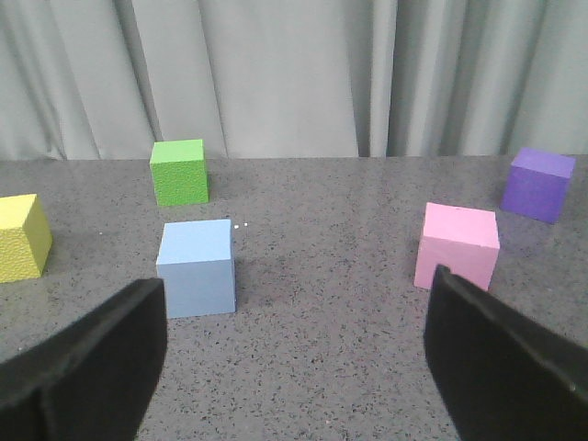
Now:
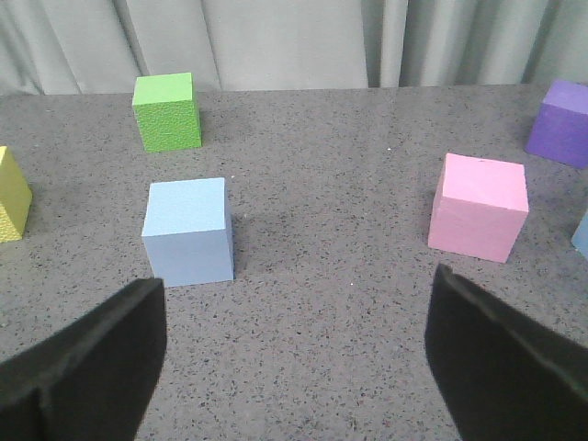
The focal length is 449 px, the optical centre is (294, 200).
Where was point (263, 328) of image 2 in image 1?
[262, 353]
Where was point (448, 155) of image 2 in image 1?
[428, 204]
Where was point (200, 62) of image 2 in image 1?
[210, 132]
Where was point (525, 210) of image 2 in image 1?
[497, 247]
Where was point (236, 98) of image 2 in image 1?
[240, 164]
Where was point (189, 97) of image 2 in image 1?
[200, 158]
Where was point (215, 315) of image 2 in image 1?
[217, 342]
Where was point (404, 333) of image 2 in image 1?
[393, 357]
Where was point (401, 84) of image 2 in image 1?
[389, 155]
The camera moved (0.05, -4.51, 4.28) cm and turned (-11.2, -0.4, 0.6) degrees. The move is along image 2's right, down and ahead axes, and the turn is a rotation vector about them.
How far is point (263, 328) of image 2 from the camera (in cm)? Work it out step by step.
Match in image 1: (262, 353)
Lens distortion: small
Corrected for the turn = (262, 353) rotated by (11.2, 0.4, -0.6) degrees = (268, 260)
Parallax in y = 260 - 328 = -68 px
Pixels from centre = 260 - 200 = 60 px
Depth = (focal length * move down - pixels from centre * move ahead) / parallax = (449 * (-4.51) - 60 * 4.28) / (-68) = (-2024.99 - 256.8) / (-68) = -2281.79 / (-68) = 33.6 cm
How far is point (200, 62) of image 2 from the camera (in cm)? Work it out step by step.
Match in image 1: (210, 132)
Lens distortion: small
Corrected for the turn = (210, 132) rotated by (11.2, 0.4, -0.6) degrees = (208, 39)
Parallax in y = 39 - 62 = -23 px
Pixels from centre = 39 - 200 = -161 px
Depth = (focal length * move down - pixels from centre * move ahead) / parallax = (449 * (-4.51) - (-161) * 4.28) / (-23) = (-2024.99 - (-689.08)) / (-23) = -1335.91 / (-23) = 58.1 cm
